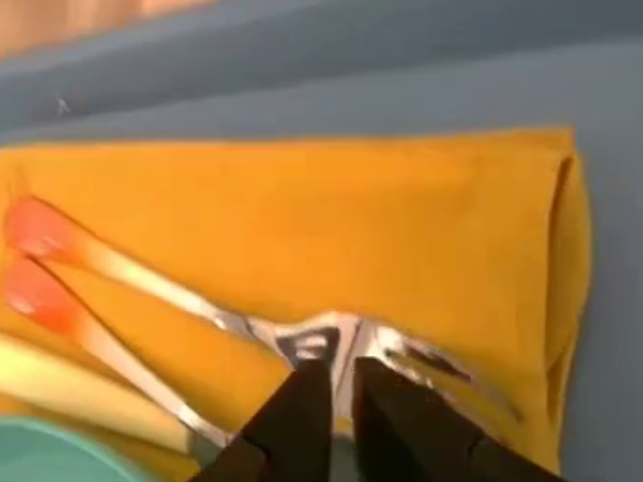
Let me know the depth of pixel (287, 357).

15.6 centimeters

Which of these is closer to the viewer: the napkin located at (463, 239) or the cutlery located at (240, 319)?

the napkin

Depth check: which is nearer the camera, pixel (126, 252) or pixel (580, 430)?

pixel (580, 430)

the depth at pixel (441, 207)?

13.8 centimeters

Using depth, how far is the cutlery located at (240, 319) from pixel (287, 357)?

1.9 centimeters

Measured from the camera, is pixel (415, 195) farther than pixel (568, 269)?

yes

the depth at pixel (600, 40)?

14.1 centimeters

